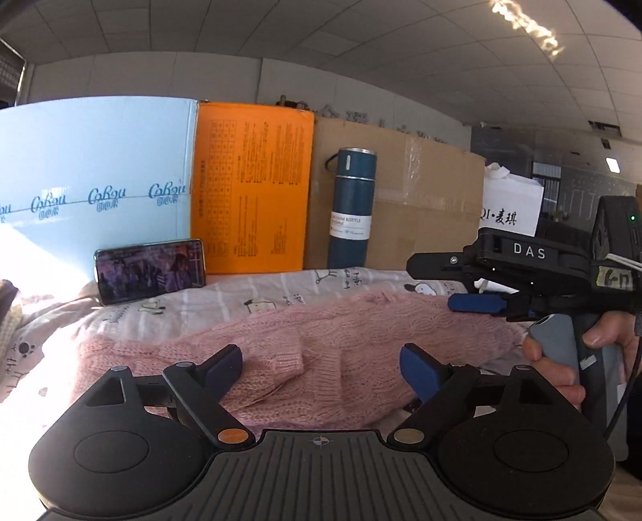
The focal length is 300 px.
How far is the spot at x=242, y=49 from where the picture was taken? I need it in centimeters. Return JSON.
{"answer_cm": 292.3}
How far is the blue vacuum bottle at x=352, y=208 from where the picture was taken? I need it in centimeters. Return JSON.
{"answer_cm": 44.8}
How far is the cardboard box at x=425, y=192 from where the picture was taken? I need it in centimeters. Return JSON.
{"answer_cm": 55.9}
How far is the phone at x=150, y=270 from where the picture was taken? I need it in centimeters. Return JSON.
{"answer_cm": 35.1}
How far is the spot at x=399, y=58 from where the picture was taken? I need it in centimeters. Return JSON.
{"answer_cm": 289.5}
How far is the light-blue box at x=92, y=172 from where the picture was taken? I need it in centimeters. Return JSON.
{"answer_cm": 27.5}
